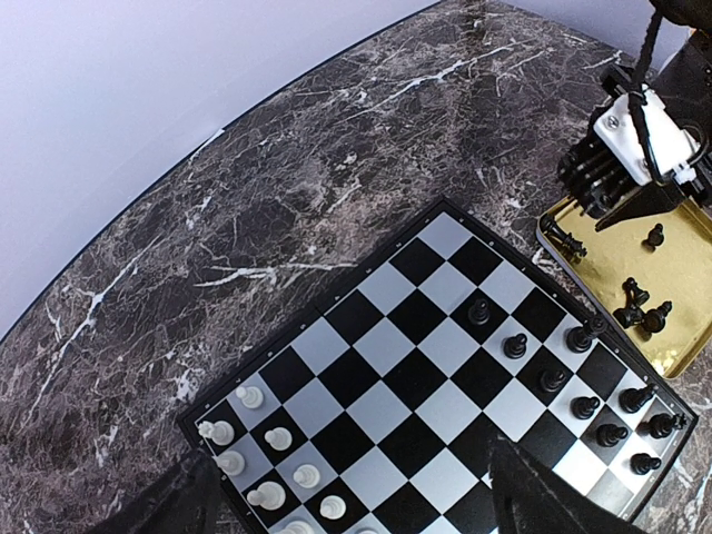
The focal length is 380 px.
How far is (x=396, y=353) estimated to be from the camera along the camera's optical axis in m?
0.26

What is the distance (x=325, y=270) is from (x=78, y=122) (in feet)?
1.06

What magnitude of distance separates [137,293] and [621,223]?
46.5 centimetres

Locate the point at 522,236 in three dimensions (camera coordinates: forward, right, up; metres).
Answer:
(0.297, 0.148, 0.027)

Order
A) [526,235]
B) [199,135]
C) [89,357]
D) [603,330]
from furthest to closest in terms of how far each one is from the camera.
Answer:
[199,135] > [89,357] > [526,235] > [603,330]

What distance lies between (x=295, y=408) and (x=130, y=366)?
17.3 cm

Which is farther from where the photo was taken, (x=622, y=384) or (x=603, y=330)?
(x=603, y=330)

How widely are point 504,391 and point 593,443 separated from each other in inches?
2.94

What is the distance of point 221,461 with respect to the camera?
21.7cm

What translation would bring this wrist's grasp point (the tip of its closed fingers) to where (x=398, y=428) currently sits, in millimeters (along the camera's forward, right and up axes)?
(137, 31, -49)

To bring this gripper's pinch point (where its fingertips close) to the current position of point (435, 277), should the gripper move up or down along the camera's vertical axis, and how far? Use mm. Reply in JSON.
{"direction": "up", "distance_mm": 47}

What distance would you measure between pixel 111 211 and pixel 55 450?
29.5 centimetres

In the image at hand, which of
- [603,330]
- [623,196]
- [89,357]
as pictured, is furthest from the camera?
[89,357]

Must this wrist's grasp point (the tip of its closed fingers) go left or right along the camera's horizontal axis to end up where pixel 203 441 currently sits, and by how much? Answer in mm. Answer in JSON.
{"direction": "left", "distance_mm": 108}

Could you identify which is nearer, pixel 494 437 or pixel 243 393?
pixel 494 437

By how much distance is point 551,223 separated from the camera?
0.920ft

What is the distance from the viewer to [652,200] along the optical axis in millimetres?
178

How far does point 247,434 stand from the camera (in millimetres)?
244

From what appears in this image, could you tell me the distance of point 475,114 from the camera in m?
0.38

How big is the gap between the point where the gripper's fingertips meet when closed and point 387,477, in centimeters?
14.7

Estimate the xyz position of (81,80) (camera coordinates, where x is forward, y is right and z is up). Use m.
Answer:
(0.304, -0.281, 0.199)

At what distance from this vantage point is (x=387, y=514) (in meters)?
0.20

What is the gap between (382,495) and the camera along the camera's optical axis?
0.21 meters

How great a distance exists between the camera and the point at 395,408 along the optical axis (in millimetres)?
237

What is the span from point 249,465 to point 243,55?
451 millimetres

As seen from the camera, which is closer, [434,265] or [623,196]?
[623,196]

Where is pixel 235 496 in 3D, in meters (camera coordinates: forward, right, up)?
(0.223, -0.077, -0.157)
